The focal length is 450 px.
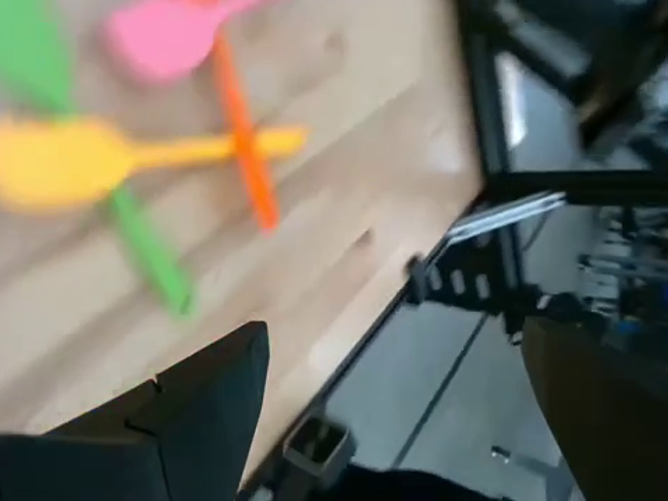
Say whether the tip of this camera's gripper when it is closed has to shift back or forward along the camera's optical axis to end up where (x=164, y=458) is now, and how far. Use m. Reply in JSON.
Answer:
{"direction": "back", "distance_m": 0.048}

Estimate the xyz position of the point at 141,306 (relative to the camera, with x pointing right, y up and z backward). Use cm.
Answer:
(-10.9, -3.2, -25.8)

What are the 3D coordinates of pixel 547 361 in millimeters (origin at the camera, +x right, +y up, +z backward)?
(45, -23, -92)

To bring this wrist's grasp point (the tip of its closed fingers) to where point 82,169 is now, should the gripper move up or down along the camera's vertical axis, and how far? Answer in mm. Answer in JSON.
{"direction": "up", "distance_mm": 59}

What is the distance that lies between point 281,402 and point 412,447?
211.1cm

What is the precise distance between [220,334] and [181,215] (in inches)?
3.33

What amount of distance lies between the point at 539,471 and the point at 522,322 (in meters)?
3.311

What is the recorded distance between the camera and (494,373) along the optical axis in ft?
9.594

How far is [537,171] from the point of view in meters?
0.574

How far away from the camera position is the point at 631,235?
4.623 m

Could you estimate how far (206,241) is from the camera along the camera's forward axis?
0.955 ft

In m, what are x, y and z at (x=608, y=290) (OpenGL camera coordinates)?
(2.620, -0.379, -4.173)

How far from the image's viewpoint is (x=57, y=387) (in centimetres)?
22.7

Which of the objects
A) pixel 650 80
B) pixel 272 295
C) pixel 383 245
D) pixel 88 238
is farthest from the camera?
pixel 383 245

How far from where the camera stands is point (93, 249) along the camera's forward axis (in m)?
0.237

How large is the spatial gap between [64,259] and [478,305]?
0.636m

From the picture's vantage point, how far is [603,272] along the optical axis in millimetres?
4238

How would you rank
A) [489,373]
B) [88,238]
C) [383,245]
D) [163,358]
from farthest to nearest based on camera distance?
[489,373], [383,245], [163,358], [88,238]

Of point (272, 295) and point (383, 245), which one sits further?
point (383, 245)

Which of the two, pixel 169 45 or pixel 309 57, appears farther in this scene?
pixel 309 57

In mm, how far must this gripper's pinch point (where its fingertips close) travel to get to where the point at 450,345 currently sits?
2473

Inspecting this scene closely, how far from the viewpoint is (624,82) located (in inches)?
8.18

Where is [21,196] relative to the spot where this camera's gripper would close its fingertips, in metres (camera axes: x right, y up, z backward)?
(-0.151, 0.044, -0.093)

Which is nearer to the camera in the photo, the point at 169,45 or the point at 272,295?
the point at 169,45

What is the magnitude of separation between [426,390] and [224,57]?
2.254m

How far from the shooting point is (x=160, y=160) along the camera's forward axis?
0.852ft

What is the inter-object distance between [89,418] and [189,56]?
0.236m
